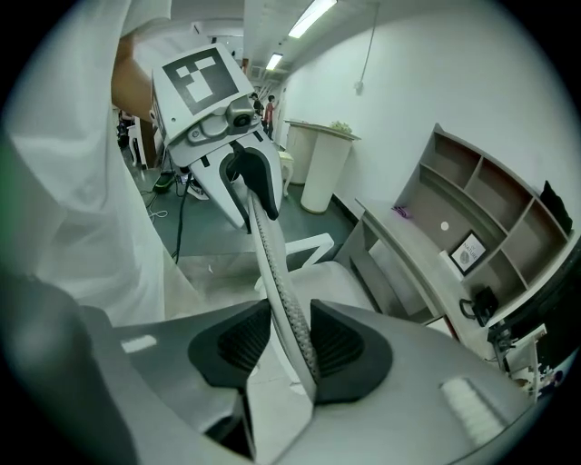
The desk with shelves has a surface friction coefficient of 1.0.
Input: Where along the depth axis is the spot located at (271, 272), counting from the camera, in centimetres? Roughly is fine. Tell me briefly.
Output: Approximately 11 cm.
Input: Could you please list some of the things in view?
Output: Grippers, a marker, a desk, shelves, a picture frame, ceiling lights
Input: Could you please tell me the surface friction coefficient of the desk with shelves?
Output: The desk's surface friction coefficient is 1.0.
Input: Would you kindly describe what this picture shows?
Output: A wide-angle view of an indoor room shows a gripper holding a long, thin item in front of a second gripper with a black-and-white marker, with a person in white on the left and a desk with shelves on the right.
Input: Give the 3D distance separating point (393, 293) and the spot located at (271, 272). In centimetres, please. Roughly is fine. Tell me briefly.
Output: ~108 cm
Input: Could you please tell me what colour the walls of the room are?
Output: The walls are white.
